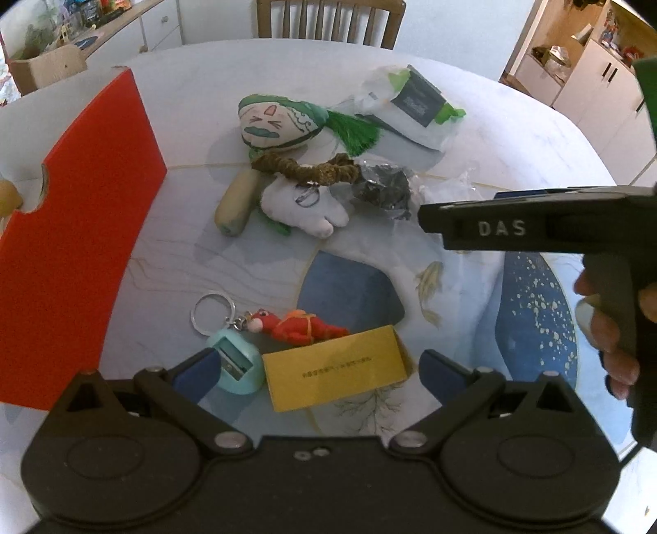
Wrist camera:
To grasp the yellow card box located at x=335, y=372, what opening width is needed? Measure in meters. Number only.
0.028
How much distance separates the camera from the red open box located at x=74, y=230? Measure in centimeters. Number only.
11.9
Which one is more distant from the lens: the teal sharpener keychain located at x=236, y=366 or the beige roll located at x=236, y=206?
beige roll
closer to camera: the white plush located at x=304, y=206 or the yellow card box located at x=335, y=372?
yellow card box
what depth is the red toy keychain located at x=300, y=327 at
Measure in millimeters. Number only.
154
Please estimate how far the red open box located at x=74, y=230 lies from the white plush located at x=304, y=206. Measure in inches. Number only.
5.4
